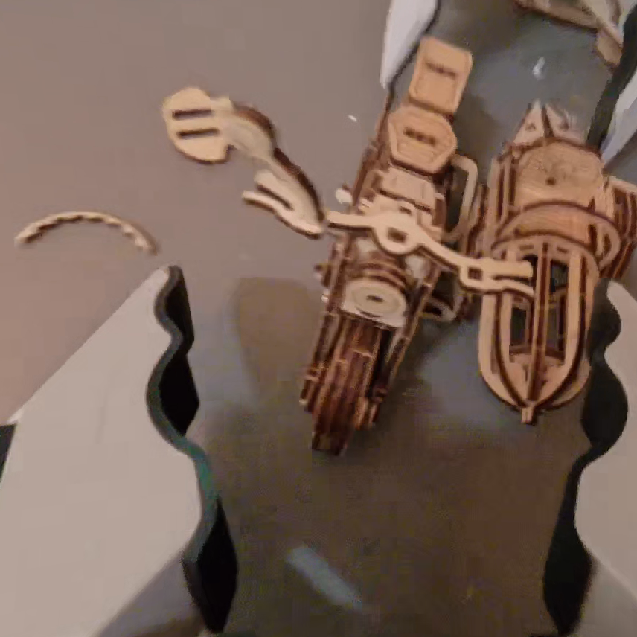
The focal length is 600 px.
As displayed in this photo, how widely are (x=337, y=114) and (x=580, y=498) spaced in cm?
17.3

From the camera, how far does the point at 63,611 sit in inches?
2.65

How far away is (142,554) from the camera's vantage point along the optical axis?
2.85 inches

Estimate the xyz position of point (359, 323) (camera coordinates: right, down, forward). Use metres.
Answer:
(0.010, 0.001, 0.133)

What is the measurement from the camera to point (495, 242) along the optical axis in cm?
16.4

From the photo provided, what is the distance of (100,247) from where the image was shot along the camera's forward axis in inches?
7.09

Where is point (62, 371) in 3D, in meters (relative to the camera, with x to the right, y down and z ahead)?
(-0.041, 0.009, 0.105)

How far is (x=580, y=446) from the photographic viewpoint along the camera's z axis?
0.183 meters

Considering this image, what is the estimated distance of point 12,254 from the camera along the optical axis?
6.88 inches

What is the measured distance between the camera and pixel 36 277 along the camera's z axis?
6.84 inches

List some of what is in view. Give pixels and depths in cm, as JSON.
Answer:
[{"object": "wooden motorcycle", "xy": [382, 283], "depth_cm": 12.8}, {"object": "sidecar", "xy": [552, 274], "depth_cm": 15.4}]

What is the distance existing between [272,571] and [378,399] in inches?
2.07

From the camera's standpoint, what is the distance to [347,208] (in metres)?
0.187
